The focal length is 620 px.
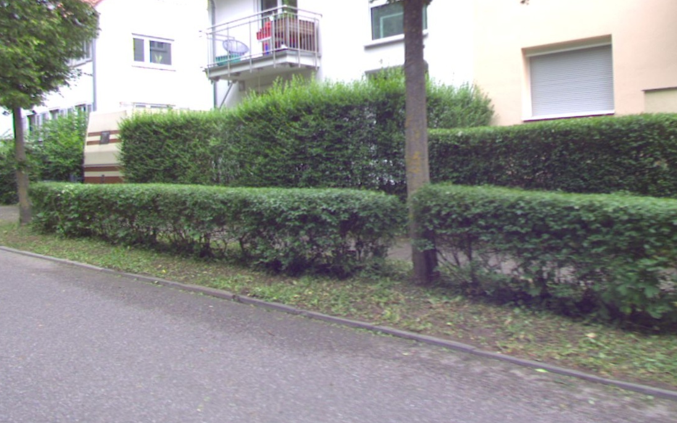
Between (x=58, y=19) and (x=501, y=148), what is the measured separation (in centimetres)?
885

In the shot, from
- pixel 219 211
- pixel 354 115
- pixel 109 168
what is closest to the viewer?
pixel 219 211

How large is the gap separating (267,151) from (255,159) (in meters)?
0.50

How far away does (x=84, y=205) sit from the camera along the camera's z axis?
10.6 meters

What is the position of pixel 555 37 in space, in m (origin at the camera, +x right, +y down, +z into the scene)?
(4.06, -3.16, 11.15)

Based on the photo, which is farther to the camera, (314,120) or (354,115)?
(314,120)

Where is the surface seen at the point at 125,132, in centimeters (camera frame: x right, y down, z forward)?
(-559, -204, 1646)

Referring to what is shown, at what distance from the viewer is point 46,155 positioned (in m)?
19.5

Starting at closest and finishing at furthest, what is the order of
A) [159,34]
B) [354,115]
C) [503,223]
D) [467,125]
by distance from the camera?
[503,223] → [354,115] → [467,125] → [159,34]

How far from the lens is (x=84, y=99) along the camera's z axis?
2466 centimetres

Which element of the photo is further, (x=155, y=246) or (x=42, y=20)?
(x=42, y=20)

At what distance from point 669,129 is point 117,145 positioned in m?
14.8

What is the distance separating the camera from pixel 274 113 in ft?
40.2

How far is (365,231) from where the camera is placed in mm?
6771

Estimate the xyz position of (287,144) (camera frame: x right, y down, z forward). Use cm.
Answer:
(-99, -128, 1195)

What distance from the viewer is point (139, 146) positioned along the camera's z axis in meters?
15.9

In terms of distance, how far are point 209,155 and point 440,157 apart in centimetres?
609

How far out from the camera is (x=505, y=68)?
1188 centimetres

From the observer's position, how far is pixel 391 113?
34.1ft

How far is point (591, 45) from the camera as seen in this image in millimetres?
10931

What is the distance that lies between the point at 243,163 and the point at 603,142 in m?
7.56

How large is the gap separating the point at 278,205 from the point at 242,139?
6363 millimetres

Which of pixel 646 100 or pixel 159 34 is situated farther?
pixel 159 34
